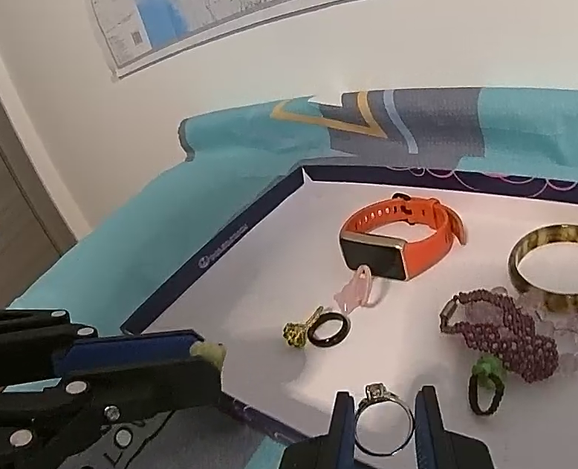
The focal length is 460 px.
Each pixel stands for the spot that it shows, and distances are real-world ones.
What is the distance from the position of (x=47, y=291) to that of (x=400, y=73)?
1.355 feet

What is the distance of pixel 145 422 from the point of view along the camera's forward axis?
0.766 feet

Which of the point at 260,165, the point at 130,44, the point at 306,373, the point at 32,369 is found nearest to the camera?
the point at 32,369

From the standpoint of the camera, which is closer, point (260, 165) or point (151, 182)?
point (260, 165)

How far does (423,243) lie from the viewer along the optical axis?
23.5 cm

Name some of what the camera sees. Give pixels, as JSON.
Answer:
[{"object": "small stone", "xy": [382, 427]}]

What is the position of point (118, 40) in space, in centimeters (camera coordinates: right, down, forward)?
(-29.0, -31.9, 66.6)

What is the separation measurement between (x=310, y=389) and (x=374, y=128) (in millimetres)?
285

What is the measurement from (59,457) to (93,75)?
2.775ft

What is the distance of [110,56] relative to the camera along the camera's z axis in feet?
2.330

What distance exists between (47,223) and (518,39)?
1420mm

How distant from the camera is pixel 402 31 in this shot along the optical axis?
0.364m

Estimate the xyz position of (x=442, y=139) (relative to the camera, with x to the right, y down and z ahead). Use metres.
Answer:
(0.130, -0.085, 0.375)

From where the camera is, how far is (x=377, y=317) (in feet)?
0.749

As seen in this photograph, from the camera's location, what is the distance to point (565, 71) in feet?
0.929

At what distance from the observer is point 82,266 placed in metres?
0.449

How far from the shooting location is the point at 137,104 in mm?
741

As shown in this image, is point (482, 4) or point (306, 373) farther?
point (482, 4)
